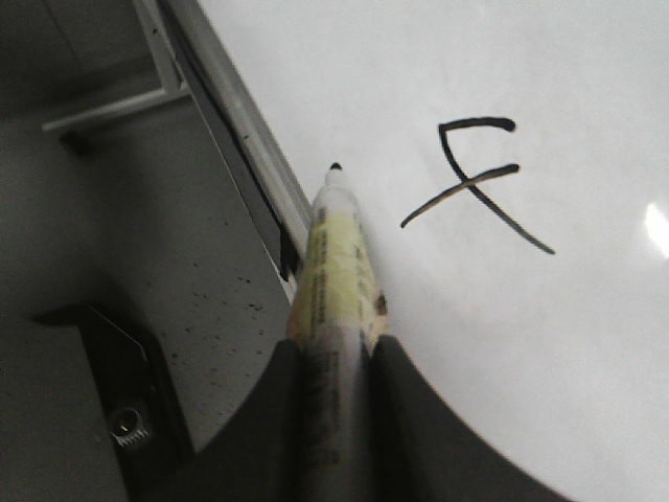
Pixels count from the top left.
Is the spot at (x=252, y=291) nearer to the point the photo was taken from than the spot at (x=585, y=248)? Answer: no
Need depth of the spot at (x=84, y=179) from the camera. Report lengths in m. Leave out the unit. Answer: 1.156
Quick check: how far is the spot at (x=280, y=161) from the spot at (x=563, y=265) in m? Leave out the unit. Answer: 0.158
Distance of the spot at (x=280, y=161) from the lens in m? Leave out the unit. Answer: 0.288
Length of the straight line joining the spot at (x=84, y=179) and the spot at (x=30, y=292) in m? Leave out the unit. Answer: 0.269
